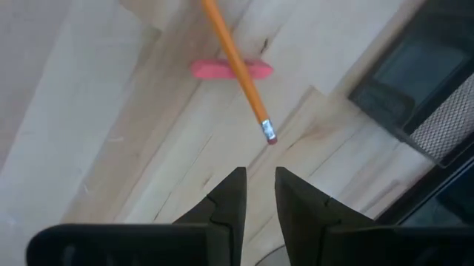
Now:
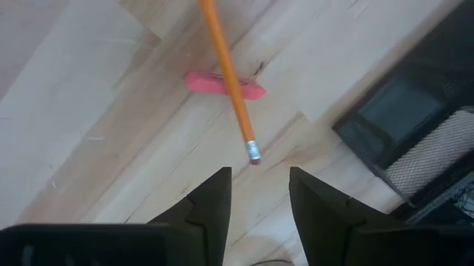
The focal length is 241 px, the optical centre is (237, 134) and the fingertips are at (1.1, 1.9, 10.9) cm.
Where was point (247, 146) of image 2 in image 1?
[262, 127]
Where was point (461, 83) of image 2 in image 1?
out of view
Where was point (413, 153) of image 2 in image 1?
[440, 112]
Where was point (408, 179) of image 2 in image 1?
[437, 141]
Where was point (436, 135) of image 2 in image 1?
[465, 89]
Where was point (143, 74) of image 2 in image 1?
[150, 70]
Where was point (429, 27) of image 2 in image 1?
out of view
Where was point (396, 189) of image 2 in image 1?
[425, 153]
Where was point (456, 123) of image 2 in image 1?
out of view
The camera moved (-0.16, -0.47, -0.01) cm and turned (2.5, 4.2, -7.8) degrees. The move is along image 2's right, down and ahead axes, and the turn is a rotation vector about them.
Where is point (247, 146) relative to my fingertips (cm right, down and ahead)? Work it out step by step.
In image 1: (262, 127)
Lens distortion: small
With the camera's turn undone = (262, 127) rotated by (-2.5, -4.2, 7.8) degrees = (244, 140)
Disparity in y = 140 - 146 = -6 px, too small to triangulate
Estimated depth ≈ 14.8 cm
Right of the camera = (x - centre x) × depth / focal length = (247 - 237) × 14.8 / 241 = 0.6 cm
Down from the camera = (y - centre y) × depth / focal length = (146 - 134) × 14.8 / 241 = 0.7 cm
Offset = (right, down, depth) - fingertips = (0.6, 0.7, 14.8) - (1.1, 1.9, 10.9) = (-0.5, -1.2, 3.9) cm
Between the fingers? no
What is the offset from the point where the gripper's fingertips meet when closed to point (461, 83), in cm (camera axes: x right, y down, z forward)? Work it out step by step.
In image 1: out of view, so can't triangulate
Estimated depth ≈ 20.7 cm
Right of the camera ≈ 19.4 cm
Down from the camera ≈ -4.4 cm
Offset = (right, down, depth) - fingertips = (19.4, -4.4, 20.7) - (1.1, 1.9, 10.9) = (18.3, -6.3, 9.8) cm
Between the fingers? no
